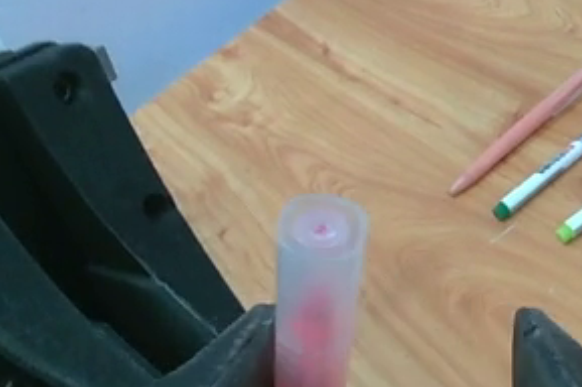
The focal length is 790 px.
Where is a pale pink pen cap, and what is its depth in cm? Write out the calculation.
Pixel: (323, 226)
Endpoints: (277, 301), (355, 305)
Apparent span = sqrt((355 - 277)^2 + (305 - 301)^2) = 78 px
Real span ≈ 1.2 cm
Distance from the camera = focal length * real span / apparent span = 790 * 1.2 / 78 = 12.2 cm
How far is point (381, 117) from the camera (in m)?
0.59
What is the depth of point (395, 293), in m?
0.48
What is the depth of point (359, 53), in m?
0.66
